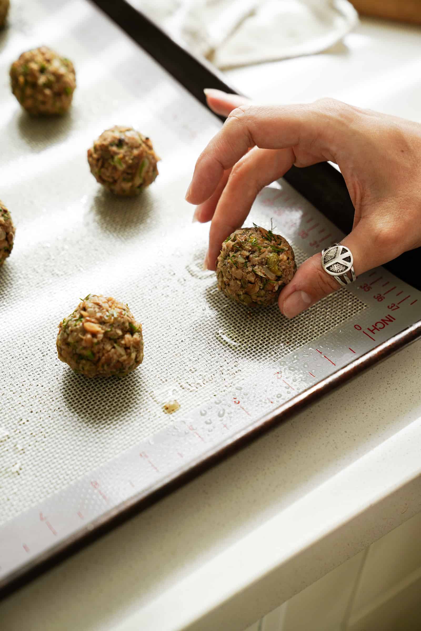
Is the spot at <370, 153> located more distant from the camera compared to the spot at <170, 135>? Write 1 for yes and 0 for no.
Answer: 0
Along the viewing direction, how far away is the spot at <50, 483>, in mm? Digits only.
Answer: 384
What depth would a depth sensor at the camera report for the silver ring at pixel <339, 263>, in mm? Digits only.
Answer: 419
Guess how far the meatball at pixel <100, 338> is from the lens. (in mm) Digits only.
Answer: 408
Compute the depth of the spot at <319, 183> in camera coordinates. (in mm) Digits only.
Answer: 489
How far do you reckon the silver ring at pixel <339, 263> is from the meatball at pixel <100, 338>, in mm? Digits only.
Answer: 121
